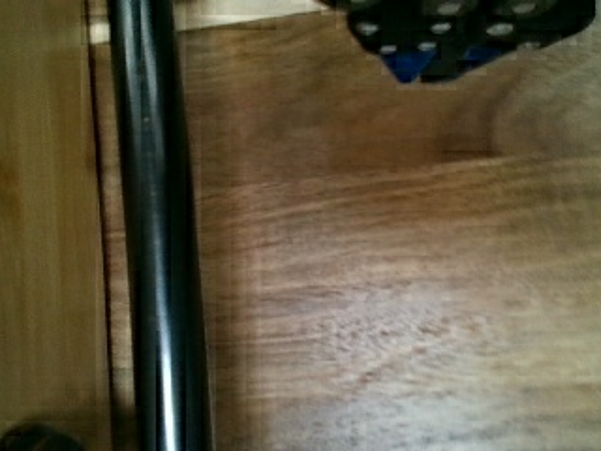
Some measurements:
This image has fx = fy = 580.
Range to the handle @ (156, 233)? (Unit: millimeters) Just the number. 175
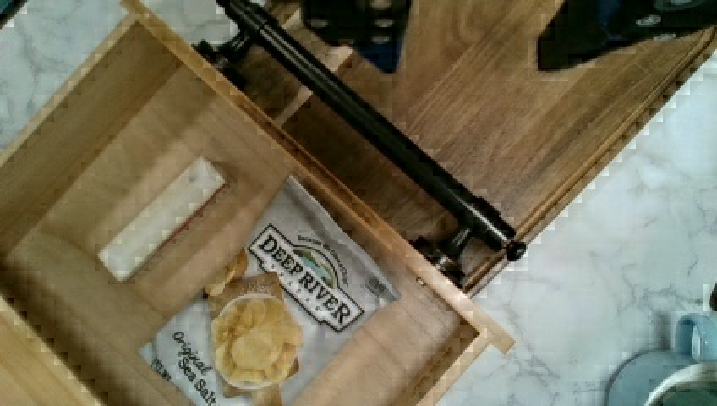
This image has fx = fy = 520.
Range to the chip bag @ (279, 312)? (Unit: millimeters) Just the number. 392
